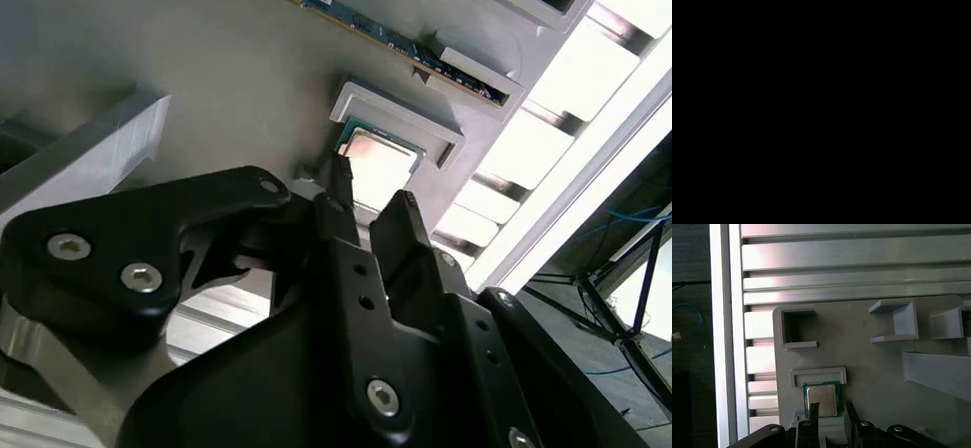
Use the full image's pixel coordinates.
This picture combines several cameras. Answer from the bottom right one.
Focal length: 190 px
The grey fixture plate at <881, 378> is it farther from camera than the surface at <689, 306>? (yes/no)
No.
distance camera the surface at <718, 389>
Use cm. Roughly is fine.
21
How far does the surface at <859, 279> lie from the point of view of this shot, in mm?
216
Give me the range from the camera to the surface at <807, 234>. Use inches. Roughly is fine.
8
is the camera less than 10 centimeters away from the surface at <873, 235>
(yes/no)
No.
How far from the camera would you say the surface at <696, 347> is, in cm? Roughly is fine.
106
